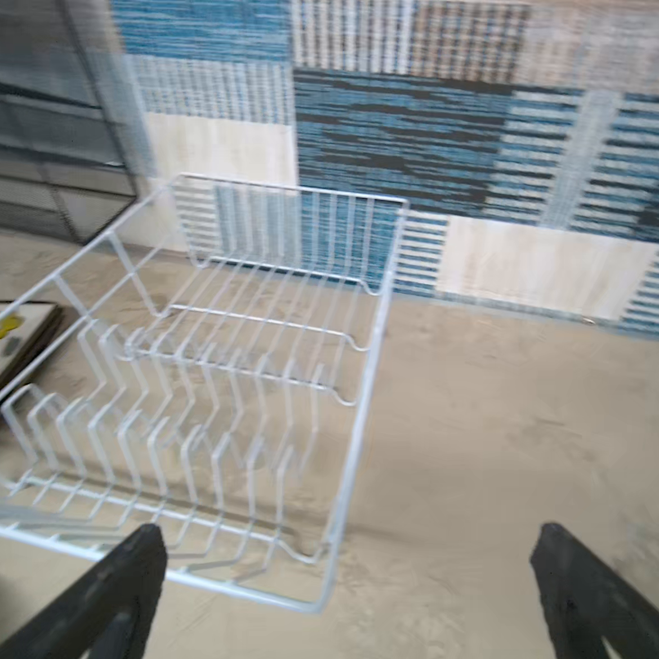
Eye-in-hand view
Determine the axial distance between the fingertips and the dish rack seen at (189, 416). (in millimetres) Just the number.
264
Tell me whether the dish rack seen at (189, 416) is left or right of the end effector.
left
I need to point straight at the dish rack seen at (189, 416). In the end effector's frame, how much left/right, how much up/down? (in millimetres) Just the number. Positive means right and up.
(-175, -167)
